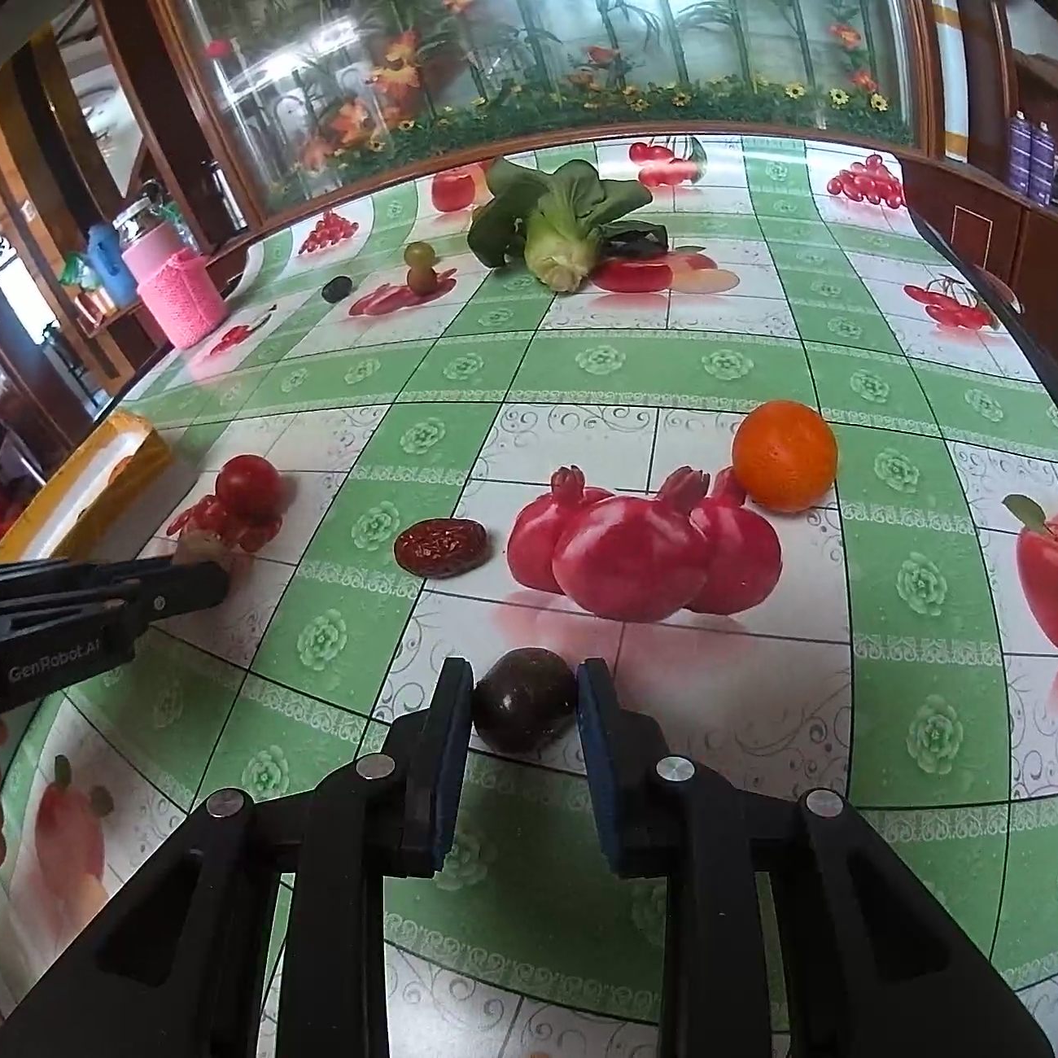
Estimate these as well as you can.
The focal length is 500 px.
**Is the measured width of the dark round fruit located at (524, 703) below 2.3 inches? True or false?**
True.

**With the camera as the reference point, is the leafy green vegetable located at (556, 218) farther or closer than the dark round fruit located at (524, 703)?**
Farther.

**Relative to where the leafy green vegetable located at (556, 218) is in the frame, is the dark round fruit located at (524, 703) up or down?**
Down.

